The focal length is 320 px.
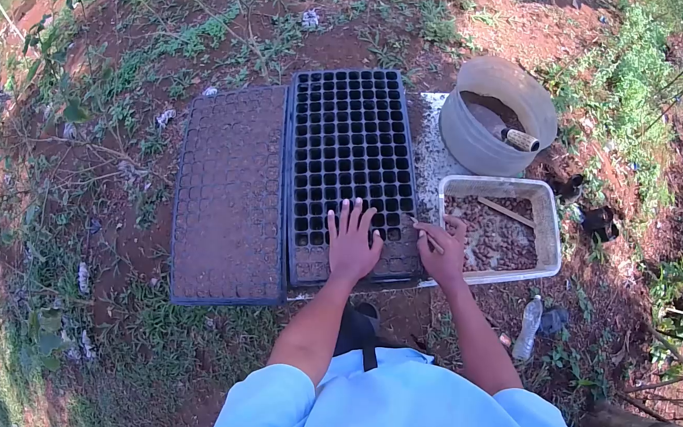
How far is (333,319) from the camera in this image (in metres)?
0.463

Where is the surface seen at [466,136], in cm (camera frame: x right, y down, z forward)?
(25.3, -16.4, 60.8)

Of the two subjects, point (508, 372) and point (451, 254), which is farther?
point (451, 254)

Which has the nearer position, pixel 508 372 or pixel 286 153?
pixel 508 372

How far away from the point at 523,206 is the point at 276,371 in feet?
2.189

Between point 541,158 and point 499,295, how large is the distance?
0.780 meters

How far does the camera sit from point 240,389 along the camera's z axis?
12.40 inches

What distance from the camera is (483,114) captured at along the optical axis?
704 millimetres

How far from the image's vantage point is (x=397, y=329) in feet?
4.400

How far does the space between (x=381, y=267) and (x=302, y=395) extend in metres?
0.370

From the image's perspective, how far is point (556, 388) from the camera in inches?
43.31

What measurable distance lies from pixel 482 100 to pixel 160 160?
1.615 m

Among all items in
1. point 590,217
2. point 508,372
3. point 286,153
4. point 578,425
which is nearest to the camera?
point 508,372

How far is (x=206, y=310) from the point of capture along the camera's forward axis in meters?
1.352

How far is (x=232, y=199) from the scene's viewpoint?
672 mm

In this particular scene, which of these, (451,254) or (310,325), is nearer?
(310,325)

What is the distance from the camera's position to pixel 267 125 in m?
0.721

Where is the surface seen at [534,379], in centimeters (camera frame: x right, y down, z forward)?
(90.9, 77.0, 114.3)

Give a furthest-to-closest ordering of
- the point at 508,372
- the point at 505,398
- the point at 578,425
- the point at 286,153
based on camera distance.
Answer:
the point at 578,425 → the point at 286,153 → the point at 508,372 → the point at 505,398

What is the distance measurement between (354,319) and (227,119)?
837mm

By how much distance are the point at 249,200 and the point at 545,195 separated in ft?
2.220

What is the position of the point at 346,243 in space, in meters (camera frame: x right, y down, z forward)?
(0.010, 0.059, 0.619)

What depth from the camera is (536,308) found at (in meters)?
1.239
